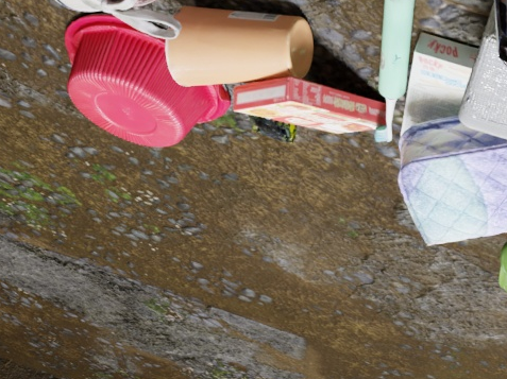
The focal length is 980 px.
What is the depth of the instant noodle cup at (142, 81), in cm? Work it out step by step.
Edge pixels: (76, 19), (211, 120)
Actual size: about 18.4 cm
Apparent size = sqrt((211 - 76)^2 + (120 - 19)^2) = 169 px
Depth = focal length * actual size / apparent size = 980 * 18.4 / 169 = 106.7 cm
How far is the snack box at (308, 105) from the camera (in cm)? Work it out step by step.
Edge pixels: (234, 88), (383, 120)
Actual size: about 14.9 cm
Apparent size = sqrt((383 - 234)^2 + (120 - 88)^2) = 152 px
Depth = focal length * actual size / apparent size = 980 * 14.9 / 152 = 96.1 cm
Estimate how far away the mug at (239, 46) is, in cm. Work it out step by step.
Edge pixels: (164, 47), (314, 47)
Actual size: about 14.1 cm
Apparent size = 314 - 164 = 150 px
Depth = focal length * actual size / apparent size = 980 * 14.1 / 150 = 92.1 cm
